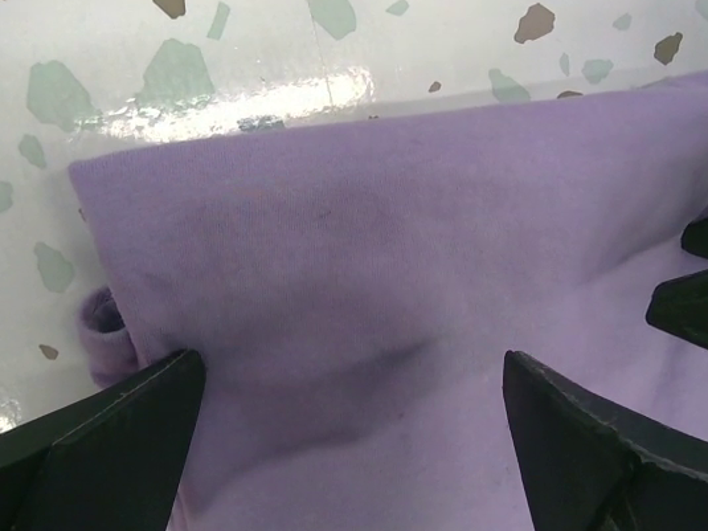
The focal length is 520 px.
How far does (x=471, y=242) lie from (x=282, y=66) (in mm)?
81

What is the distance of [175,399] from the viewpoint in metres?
0.128

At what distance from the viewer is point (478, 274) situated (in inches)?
6.89

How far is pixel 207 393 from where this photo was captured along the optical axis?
14.7 centimetres

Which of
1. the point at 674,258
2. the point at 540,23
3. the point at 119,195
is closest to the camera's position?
the point at 119,195

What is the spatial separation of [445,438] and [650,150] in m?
0.135

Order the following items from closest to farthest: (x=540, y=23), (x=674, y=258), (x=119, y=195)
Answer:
(x=119, y=195), (x=540, y=23), (x=674, y=258)

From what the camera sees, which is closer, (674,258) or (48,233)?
(48,233)

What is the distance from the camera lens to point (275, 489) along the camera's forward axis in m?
0.160

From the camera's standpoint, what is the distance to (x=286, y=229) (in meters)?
0.144

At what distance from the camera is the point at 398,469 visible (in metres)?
0.176

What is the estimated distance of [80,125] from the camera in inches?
5.43

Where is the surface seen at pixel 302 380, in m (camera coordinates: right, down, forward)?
(-0.016, 0.035, 0.158)

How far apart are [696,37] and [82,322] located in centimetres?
27.1

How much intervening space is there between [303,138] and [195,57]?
0.124 ft

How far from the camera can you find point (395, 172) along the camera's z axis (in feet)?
0.502

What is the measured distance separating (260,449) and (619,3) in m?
0.218

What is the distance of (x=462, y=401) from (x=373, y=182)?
3.42 inches

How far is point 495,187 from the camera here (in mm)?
167

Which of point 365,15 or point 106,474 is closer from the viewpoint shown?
point 106,474

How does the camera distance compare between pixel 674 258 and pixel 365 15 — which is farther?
pixel 674 258

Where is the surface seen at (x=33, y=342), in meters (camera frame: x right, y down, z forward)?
(-0.086, 0.021, 0.141)

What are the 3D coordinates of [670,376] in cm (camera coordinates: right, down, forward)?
(14.5, 5.1, 22.7)
